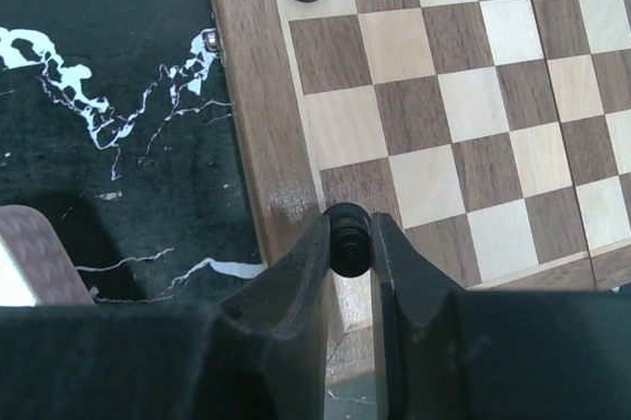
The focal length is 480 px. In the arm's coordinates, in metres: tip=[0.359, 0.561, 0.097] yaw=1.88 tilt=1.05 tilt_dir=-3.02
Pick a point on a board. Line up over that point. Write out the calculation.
Board: pixel (509, 54)
Going straight down, the gripper lands at: (345, 221)
Offset right in the image ≈ 0.088 m
Offset up in the image ≈ 0.077 m
Image right, in the arm's axes = (cos(yaw), sin(yaw)) = (cos(1.88), sin(1.88)) = (-0.304, 0.953)
Image up, in the arm's axes = (-sin(yaw), cos(yaw)) = (-0.953, -0.304)
Move = offset right * image right + offset up * image up = 0.088 * (-0.304, 0.953) + 0.077 * (-0.953, -0.304) = (-0.100, 0.060) m
Target = tip + move = (0.359, 0.561) + (-0.100, 0.060) = (0.259, 0.621) m
Length of the move = sqrt((-0.100)^2 + 0.060^2) = 0.117 m
Lined up already (within 0.02 m)? 0.117 >= 0.02, so no
